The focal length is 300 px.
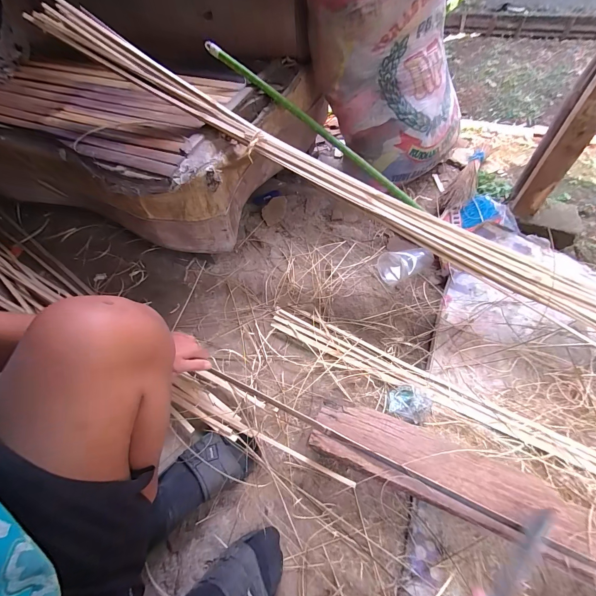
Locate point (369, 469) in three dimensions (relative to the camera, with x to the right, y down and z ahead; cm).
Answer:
(12.3, 29.8, 51.0)

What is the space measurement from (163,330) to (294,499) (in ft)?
1.429

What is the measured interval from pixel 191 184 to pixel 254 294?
13.33 inches

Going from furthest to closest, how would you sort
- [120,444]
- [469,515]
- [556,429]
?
[556,429], [469,515], [120,444]

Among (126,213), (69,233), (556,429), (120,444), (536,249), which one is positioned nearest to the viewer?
(120,444)

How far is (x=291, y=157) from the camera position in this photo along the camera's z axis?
680 mm

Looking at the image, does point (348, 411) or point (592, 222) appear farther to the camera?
point (592, 222)

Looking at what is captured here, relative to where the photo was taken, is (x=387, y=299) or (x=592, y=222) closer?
(x=387, y=299)

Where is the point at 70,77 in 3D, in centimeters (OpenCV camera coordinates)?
(-70.4, -68.0, 92.3)

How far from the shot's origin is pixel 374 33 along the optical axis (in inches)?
28.09

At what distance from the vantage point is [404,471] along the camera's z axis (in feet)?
1.631

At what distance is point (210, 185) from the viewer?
0.653 metres

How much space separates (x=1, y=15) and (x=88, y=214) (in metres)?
0.726

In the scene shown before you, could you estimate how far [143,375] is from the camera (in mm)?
296

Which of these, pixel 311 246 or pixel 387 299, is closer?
pixel 387 299

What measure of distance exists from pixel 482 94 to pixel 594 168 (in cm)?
87.0

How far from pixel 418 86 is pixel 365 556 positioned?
1.094 m

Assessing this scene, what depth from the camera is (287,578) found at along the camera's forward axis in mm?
503

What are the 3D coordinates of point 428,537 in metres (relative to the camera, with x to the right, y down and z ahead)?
(0.234, 0.432, 0.527)

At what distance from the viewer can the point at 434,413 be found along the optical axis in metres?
0.651

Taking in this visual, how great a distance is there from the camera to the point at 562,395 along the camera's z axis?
69.1 cm

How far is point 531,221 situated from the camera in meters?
0.924

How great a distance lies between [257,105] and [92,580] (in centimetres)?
95.6
